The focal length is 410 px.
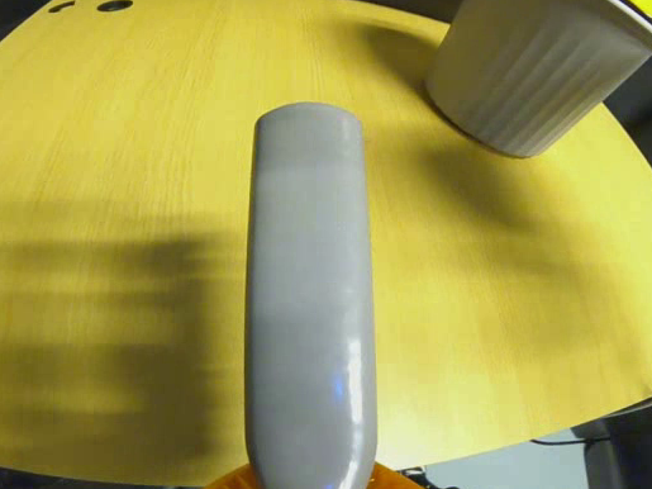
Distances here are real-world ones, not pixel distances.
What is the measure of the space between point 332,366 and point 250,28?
533mm

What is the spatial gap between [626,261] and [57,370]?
1.938ft

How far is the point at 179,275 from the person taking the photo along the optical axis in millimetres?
253

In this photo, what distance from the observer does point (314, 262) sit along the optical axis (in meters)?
0.12

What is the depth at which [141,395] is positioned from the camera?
202 millimetres

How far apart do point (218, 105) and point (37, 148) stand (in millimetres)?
176

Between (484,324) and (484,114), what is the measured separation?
25.3 centimetres

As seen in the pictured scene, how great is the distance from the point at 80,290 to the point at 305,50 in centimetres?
41.6

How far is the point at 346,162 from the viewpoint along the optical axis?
131 mm

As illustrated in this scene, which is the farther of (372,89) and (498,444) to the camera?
(372,89)

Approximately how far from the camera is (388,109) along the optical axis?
424mm

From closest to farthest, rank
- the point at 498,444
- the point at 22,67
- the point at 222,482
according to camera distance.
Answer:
1. the point at 222,482
2. the point at 498,444
3. the point at 22,67

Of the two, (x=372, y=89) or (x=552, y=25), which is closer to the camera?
(x=552, y=25)

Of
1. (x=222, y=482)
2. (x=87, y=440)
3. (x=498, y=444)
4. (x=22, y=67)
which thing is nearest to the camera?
(x=222, y=482)

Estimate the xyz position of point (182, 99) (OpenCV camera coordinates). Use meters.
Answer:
(-0.137, -0.163, 0.354)

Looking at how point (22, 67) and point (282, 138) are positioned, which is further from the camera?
point (22, 67)

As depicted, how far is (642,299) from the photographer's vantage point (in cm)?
38.6

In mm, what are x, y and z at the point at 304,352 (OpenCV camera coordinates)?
(-6, 33, 104)

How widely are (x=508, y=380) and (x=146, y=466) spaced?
0.26 m

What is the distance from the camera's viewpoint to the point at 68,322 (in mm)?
213

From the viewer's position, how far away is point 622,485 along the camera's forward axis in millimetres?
965

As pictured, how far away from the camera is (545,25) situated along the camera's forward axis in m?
0.28

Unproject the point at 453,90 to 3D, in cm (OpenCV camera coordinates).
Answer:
(14.0, -19.4, 40.2)
